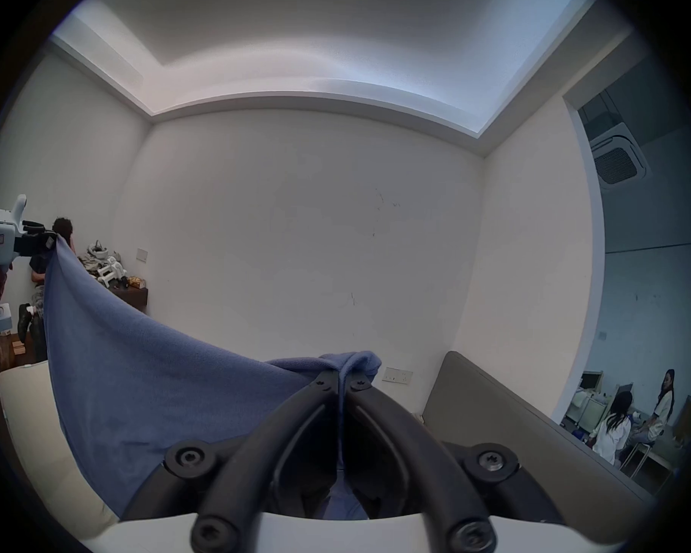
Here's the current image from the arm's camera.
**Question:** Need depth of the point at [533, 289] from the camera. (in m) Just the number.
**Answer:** 0.66

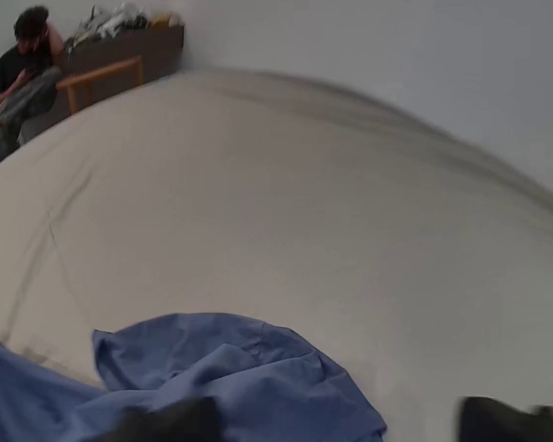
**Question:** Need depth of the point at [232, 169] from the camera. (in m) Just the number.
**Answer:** 0.53

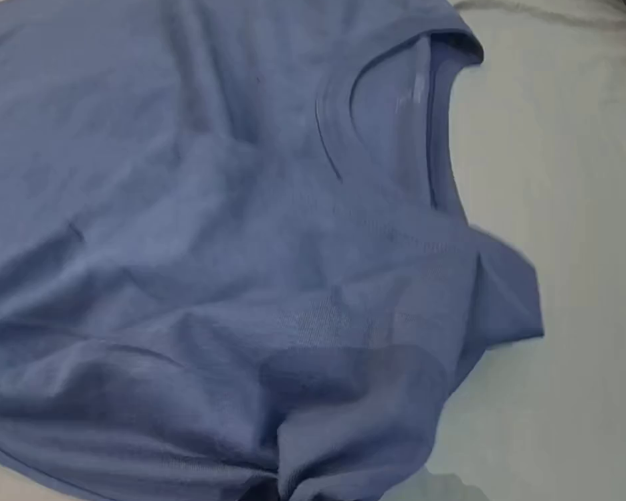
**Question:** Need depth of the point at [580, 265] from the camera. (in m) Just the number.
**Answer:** 0.18

